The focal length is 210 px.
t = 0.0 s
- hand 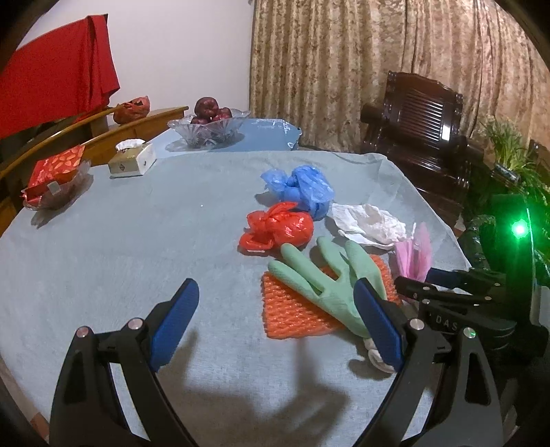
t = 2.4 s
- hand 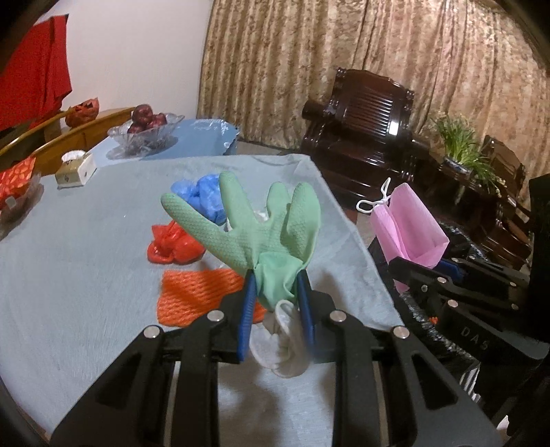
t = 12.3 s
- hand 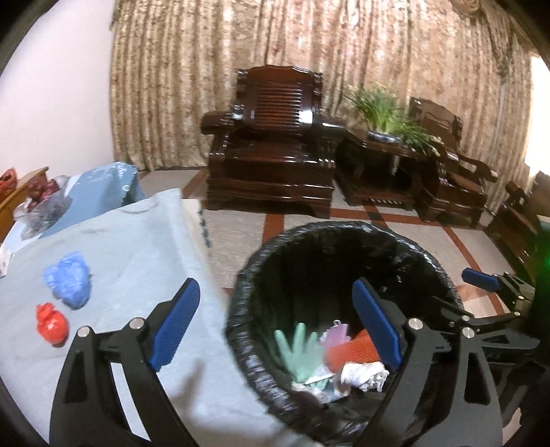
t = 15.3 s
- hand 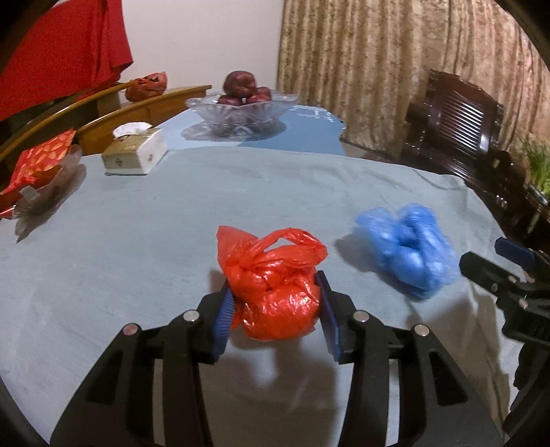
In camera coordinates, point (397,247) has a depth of 15 cm.
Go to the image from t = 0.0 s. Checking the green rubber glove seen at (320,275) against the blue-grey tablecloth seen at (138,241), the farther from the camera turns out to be the blue-grey tablecloth.
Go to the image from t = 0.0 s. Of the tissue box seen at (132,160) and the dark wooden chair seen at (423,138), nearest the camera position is the tissue box.
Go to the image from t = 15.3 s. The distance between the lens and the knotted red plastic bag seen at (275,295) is 10 cm.
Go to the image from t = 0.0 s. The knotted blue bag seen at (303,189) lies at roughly 28 cm from the camera.
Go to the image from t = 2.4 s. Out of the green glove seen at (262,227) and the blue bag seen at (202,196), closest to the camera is the green glove.
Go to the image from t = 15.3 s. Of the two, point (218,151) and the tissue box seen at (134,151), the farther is point (218,151).
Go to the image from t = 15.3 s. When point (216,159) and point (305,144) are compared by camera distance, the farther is point (305,144).
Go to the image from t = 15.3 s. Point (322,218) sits 23 cm from the camera.
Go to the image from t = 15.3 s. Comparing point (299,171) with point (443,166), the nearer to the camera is point (299,171).
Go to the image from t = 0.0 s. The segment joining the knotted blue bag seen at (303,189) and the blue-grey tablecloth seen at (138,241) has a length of 25 cm.
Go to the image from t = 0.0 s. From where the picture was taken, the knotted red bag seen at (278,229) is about 23 cm away.
